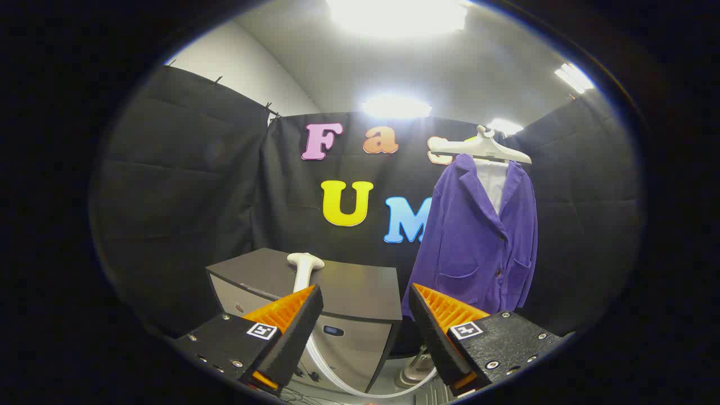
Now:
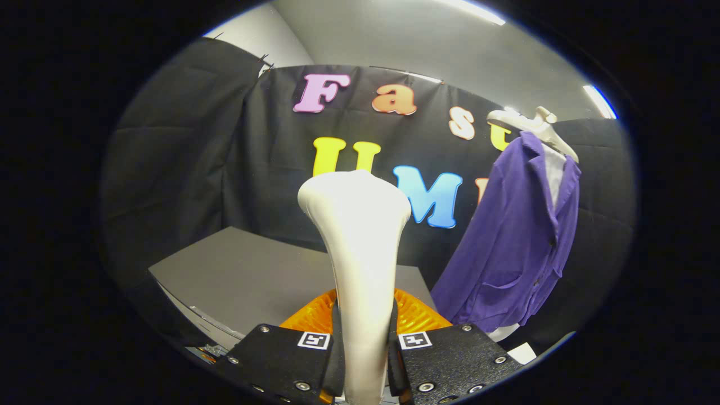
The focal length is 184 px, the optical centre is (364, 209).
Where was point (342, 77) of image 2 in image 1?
[336, 125]
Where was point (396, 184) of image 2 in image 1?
[389, 213]
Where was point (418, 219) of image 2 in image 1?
[411, 239]
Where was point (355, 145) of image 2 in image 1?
[353, 184]
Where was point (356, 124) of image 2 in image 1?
[352, 167]
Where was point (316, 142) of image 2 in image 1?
[323, 184]
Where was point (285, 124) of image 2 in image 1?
[296, 170]
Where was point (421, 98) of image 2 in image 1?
[402, 135]
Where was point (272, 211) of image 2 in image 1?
[293, 240]
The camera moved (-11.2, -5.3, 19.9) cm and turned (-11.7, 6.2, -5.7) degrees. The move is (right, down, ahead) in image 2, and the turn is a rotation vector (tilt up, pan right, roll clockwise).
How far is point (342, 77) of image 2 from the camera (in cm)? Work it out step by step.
Same point in image 1: (336, 125)
Lens distortion: too large to triangulate
Depth ~ 77.2 cm
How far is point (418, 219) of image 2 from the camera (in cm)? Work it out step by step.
Same point in image 1: (411, 239)
Lens distortion: small
With the camera's turn undone = (411, 239) rotated by (11.7, -6.2, 5.7) degrees = (389, 204)
Parallax in x = 389 - 418 = -29 px
Pixels from centre = 389 - 364 = 25 px
Depth = (focal length * move right - pixels from centre * move ahead) / parallax = (184 * (-11.2) - 25 * 19.9) / (-29) = (-2060.8 - 497.5) / (-29) = -2558.3 / (-29) = 88.2 cm
